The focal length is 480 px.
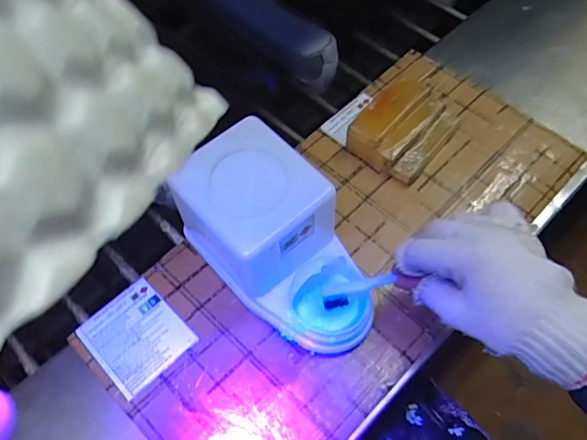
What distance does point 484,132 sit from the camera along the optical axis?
0.522m

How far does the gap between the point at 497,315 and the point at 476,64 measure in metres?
0.404

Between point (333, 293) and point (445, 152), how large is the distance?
218 millimetres

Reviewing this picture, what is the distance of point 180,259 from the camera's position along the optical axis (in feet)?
1.504

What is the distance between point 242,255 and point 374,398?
0.165 m

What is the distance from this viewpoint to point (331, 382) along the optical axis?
39.1 centimetres

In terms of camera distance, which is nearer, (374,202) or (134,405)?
(134,405)

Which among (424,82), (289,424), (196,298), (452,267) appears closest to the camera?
(452,267)

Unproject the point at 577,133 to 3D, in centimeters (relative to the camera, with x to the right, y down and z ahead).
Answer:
(31.1, -9.4, 53.3)

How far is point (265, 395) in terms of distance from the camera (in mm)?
386

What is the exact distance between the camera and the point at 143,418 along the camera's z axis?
0.382 meters

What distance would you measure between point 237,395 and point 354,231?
7.46 inches

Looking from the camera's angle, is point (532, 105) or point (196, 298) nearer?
point (196, 298)

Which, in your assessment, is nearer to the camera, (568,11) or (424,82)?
(424,82)

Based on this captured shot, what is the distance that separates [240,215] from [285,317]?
0.097 meters

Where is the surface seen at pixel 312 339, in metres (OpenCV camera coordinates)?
(0.016, 0.097, 0.385)

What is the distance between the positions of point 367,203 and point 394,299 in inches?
4.09

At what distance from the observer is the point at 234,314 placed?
0.424 metres

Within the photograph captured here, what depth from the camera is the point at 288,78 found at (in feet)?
2.221

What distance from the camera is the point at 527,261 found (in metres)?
0.316

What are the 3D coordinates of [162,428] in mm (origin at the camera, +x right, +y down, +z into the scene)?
(-107, 169, 376)

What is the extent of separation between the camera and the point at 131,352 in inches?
16.10

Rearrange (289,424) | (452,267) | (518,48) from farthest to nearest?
(518,48) → (289,424) → (452,267)
